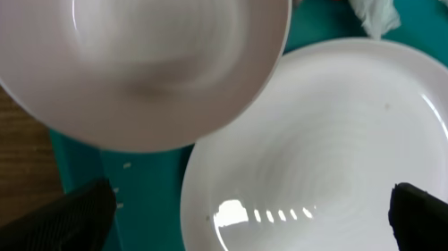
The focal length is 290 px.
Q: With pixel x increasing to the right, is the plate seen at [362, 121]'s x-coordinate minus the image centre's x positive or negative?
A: positive
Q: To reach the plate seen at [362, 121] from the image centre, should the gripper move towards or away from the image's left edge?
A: away from
